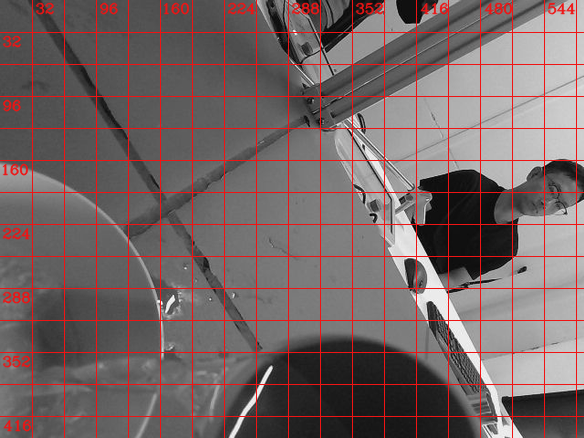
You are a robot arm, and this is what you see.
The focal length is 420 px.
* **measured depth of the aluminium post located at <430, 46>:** 532 mm.
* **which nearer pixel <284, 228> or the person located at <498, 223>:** Pixel <284, 228>.
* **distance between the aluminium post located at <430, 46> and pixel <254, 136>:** 268 mm.
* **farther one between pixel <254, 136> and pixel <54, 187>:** Pixel <254, 136>.
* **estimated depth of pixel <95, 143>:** 255 mm.
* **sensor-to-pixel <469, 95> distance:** 2294 mm.
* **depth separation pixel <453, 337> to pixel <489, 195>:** 497 mm.
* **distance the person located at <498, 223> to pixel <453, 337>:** 714 mm.
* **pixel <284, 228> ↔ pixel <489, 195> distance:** 1501 mm.
